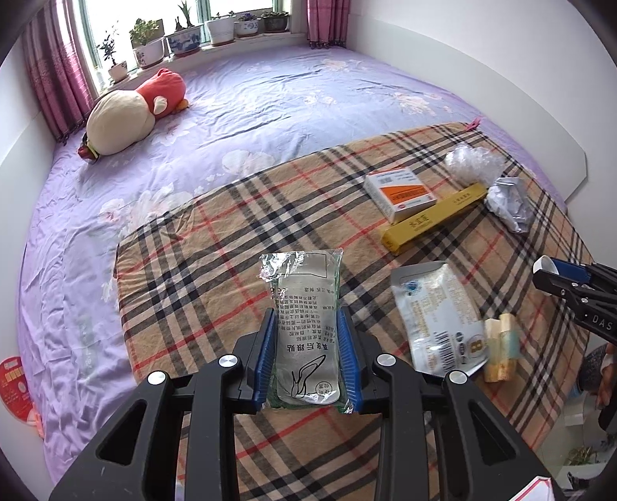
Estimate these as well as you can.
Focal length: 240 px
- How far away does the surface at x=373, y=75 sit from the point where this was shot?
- Roughly 1.072 m.
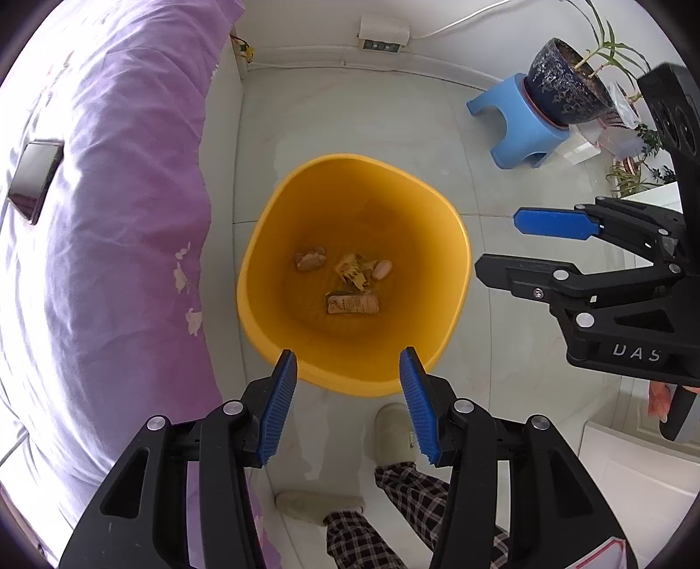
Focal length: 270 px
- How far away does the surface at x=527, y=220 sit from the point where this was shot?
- Roughly 0.143 m.
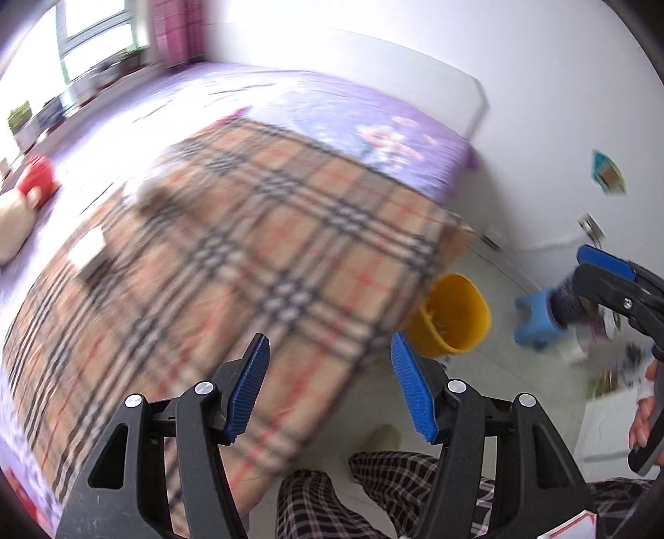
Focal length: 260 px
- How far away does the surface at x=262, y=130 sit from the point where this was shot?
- Roughly 0.319 m.
